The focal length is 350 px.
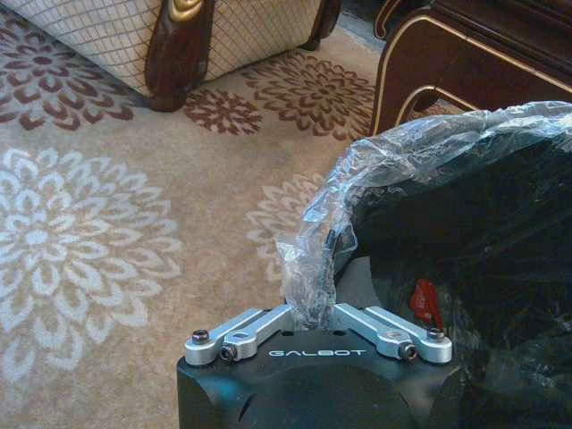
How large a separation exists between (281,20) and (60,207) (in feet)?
2.826

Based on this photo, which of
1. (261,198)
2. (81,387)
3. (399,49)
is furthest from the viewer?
(261,198)

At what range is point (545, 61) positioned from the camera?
0.553m

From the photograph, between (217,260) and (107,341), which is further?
(217,260)

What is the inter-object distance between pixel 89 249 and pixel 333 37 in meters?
1.503

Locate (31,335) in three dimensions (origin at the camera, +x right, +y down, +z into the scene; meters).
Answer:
(-0.352, 0.157, 0.475)

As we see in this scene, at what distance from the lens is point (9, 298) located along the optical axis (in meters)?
0.497

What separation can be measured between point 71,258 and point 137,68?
0.436 metres

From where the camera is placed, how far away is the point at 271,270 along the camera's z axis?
0.662 m

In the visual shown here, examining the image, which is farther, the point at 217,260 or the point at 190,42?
the point at 190,42

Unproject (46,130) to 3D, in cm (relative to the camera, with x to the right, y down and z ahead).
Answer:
(-51.2, -19.1, 73.3)

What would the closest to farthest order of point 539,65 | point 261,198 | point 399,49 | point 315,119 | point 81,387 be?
1. point 81,387
2. point 539,65
3. point 399,49
4. point 261,198
5. point 315,119

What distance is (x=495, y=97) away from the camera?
0.615 metres

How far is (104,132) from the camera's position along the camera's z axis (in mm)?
780

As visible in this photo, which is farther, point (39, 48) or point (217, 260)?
point (39, 48)

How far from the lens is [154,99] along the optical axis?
849 millimetres

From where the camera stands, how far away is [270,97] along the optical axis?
109.7cm

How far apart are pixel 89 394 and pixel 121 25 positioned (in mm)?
691

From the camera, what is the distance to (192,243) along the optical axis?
2.140ft

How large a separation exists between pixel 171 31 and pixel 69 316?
58.0 cm

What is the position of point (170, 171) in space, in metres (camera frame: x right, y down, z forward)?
(-0.259, -0.107, 0.761)

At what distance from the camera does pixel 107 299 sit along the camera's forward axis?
1.763ft
